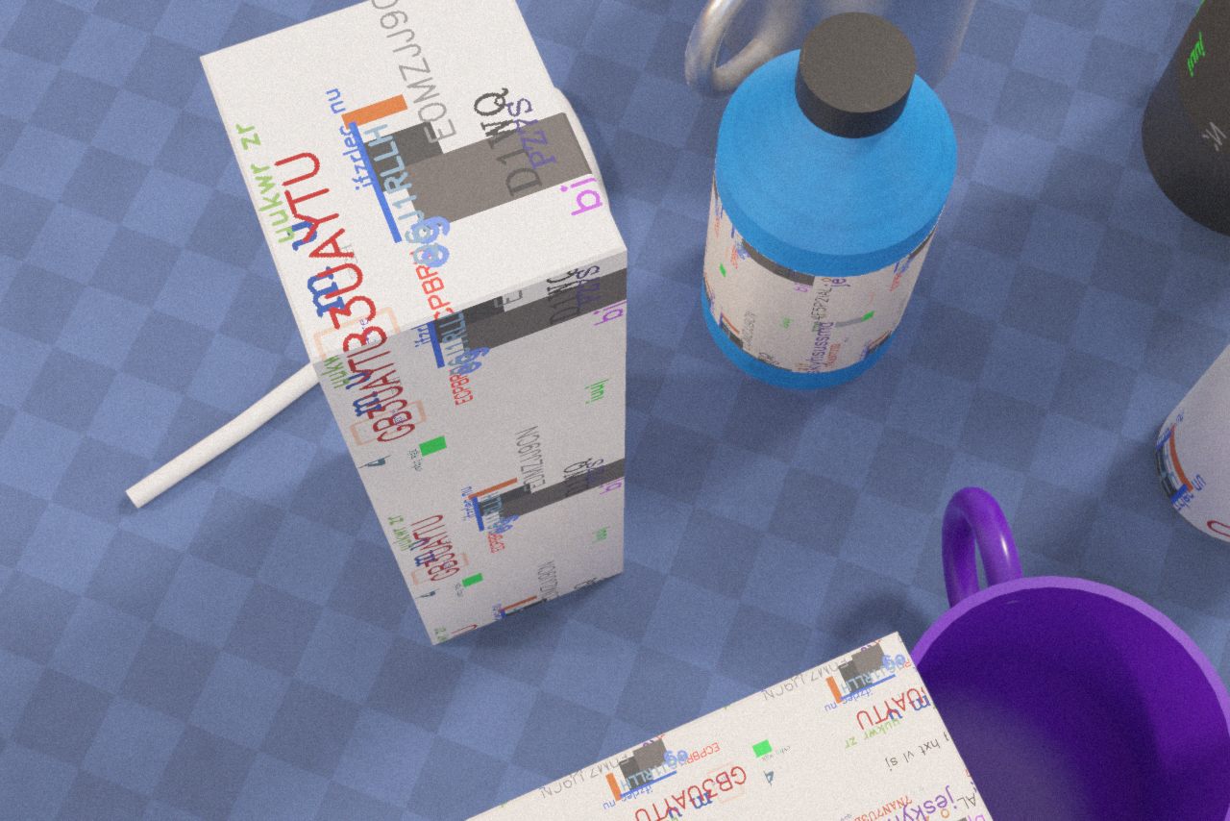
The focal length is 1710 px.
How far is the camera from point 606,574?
0.53m

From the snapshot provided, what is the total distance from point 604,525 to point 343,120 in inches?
7.11

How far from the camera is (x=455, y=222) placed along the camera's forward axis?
328 mm

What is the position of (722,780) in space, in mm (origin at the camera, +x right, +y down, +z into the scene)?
(22, 75, 350)

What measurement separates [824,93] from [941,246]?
15.7 centimetres

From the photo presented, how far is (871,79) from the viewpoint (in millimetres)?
437

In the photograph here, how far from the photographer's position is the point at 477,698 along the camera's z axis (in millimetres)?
524

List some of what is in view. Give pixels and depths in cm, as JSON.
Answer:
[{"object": "bottle", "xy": [824, 204], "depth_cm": 46.0}]

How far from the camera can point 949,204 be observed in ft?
1.92

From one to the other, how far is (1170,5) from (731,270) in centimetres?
22.0

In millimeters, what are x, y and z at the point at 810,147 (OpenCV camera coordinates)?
(52, -70, 453)

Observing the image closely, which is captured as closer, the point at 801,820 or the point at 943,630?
the point at 801,820

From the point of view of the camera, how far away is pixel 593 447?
42.1 centimetres

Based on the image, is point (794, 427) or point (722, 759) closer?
point (722, 759)

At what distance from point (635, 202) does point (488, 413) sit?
22.5 centimetres

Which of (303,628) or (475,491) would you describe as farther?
(303,628)

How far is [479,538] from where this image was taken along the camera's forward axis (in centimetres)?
45.1

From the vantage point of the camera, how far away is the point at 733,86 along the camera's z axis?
0.57 metres
